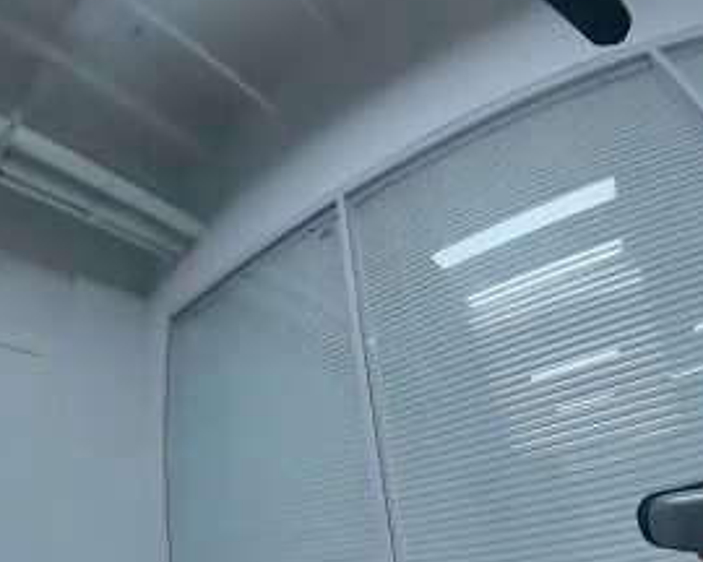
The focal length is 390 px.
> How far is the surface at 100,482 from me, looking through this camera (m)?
It's about 1.44 m away.
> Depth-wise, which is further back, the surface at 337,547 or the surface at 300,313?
I think the surface at 300,313.
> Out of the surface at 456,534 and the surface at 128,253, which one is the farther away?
The surface at 128,253, I'd say.
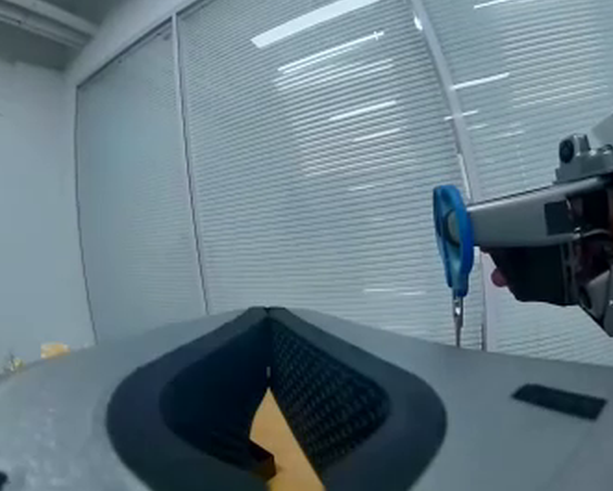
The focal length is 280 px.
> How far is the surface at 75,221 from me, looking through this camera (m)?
It's about 1.66 m away.
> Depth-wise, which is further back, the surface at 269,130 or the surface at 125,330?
I think the surface at 125,330.
